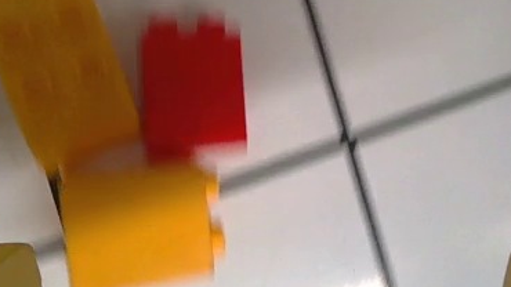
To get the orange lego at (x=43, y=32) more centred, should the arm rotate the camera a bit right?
no

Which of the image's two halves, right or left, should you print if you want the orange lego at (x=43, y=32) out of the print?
right

